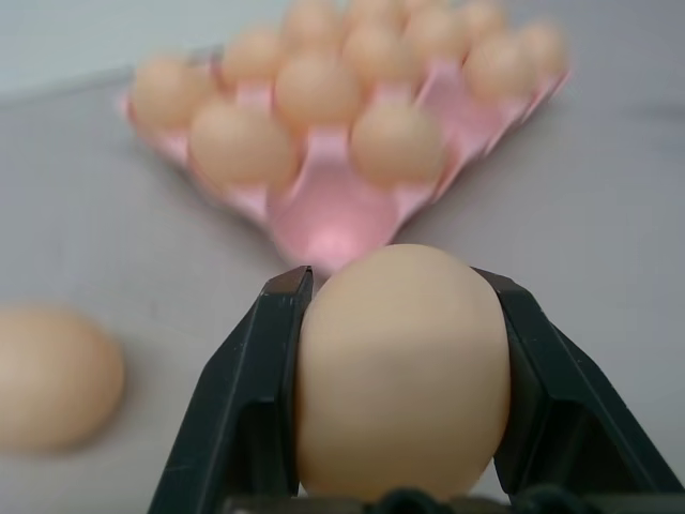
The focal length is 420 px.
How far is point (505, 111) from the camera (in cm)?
20.6
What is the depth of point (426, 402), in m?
0.06
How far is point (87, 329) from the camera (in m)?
0.12
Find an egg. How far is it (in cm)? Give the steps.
Position in the image: (402, 386)
Edge pixels: (298, 373), (508, 373)
Apparent span = 508 - 298 = 210 px
Real span ≈ 3.4 cm
Distance from the camera = focal length · real span / apparent span = 420 · 3.4 / 210 = 6.8 cm
